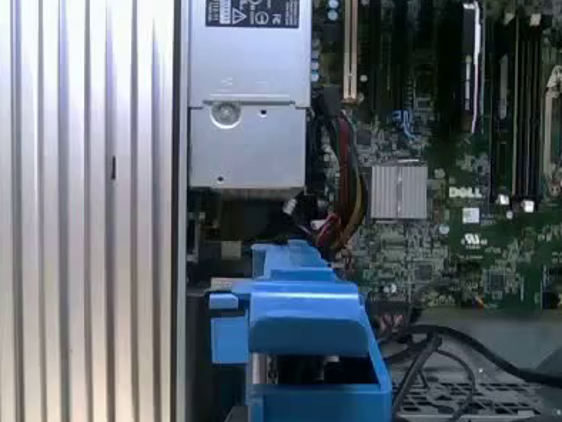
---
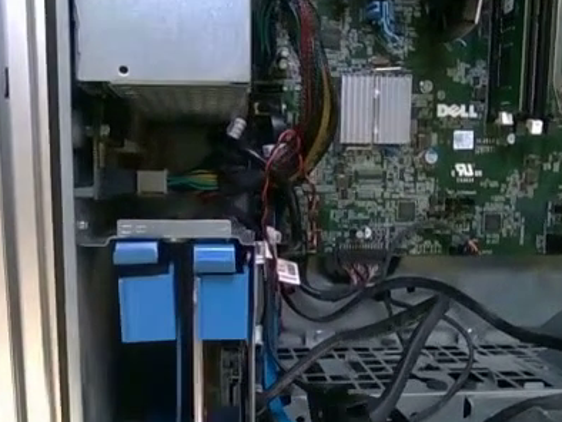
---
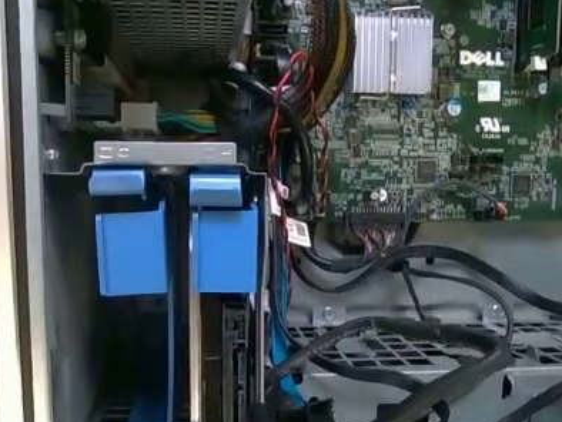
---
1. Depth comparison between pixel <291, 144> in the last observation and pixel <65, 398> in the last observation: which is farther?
pixel <291, 144> in the last observation
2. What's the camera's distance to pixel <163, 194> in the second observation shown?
27.8 centimetres
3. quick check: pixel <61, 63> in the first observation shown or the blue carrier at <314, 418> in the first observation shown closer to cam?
the blue carrier at <314, 418> in the first observation shown
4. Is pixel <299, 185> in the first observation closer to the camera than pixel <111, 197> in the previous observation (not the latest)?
no
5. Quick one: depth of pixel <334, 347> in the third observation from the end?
10.0 centimetres
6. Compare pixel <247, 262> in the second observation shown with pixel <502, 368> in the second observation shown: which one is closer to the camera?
pixel <247, 262> in the second observation shown
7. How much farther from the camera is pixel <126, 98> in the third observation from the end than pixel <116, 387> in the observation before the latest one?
16.4 centimetres
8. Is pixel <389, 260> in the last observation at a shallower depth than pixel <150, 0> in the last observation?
no
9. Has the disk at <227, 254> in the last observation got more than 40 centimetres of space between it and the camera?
no
